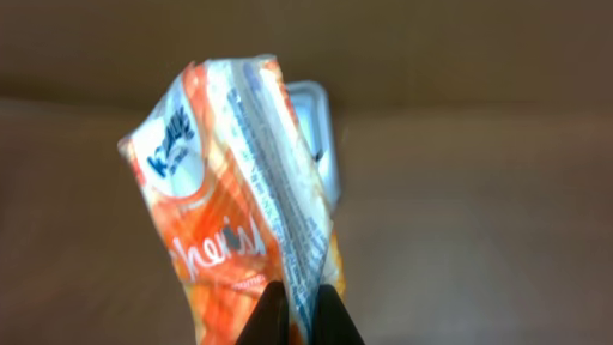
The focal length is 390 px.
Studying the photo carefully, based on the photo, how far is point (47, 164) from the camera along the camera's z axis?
1.859ft

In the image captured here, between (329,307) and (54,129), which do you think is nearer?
(329,307)

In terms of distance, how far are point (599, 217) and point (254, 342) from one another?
45.1cm

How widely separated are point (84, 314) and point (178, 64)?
31.4 centimetres

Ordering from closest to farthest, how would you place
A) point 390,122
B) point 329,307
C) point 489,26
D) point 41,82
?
point 329,307 < point 489,26 < point 390,122 < point 41,82

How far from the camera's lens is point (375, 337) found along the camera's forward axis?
38.3cm

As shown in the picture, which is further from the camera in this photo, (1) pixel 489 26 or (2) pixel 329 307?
(1) pixel 489 26

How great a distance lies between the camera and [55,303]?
462 mm

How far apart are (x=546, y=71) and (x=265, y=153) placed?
1.373 feet

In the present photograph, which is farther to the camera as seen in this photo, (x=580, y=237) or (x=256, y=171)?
(x=580, y=237)

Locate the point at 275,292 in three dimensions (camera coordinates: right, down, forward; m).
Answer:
(-0.007, 0.026, 0.086)

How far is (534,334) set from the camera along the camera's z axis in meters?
0.359

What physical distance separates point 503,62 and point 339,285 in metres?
0.388

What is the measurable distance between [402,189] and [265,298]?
384 mm

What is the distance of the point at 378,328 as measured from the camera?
38.6 cm

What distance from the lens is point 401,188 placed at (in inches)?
17.65

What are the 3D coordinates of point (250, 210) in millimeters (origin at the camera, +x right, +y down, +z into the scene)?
(-13, 9, 91)

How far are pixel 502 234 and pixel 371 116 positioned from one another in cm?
20.5

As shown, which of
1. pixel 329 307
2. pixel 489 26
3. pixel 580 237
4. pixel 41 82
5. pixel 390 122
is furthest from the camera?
pixel 41 82

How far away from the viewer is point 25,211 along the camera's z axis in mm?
533

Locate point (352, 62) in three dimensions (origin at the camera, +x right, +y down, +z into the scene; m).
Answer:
(0.051, -0.122, 0.429)

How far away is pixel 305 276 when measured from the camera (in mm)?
89

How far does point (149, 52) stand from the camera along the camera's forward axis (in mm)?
463
